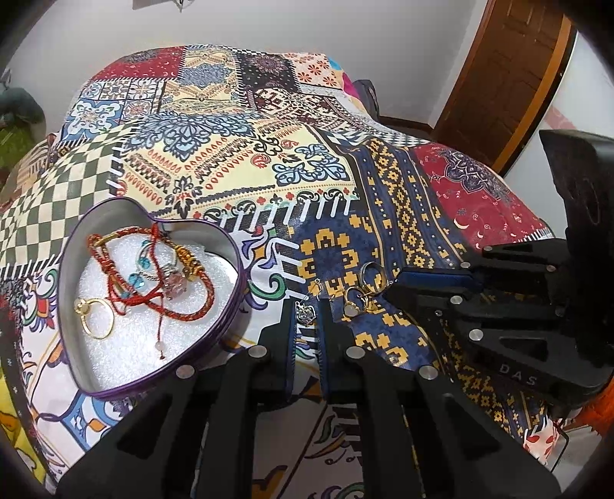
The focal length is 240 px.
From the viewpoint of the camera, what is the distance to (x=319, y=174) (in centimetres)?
15.3

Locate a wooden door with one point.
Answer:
[510,77]

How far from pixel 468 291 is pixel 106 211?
202 millimetres

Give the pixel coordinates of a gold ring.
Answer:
[96, 319]

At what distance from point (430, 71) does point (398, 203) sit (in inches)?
78.49

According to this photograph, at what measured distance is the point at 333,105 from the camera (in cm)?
46.9

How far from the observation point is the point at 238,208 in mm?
133

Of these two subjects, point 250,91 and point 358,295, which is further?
point 250,91

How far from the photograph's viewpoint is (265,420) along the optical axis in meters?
0.084

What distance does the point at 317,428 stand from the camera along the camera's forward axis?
8.7cm

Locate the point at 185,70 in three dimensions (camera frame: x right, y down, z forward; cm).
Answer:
(-28.5, -41.1, 37.8)

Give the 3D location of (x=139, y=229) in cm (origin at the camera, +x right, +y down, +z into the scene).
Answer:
(-8.9, -0.9, 10.1)

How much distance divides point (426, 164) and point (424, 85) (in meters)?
1.925

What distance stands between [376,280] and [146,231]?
5.59 inches

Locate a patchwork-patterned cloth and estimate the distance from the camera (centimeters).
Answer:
(269, 161), 15.6 centimeters

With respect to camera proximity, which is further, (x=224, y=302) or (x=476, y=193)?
(x=476, y=193)

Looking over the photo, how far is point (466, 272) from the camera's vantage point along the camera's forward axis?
0.122 meters

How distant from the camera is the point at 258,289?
0.127m

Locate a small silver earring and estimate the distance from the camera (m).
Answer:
[305, 313], 0.128 m

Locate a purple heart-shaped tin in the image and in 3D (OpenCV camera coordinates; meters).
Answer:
(230, 319), at (-0.034, 0.032, 0.097)

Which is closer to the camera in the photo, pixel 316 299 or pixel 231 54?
pixel 316 299

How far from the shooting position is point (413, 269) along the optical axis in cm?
13.9
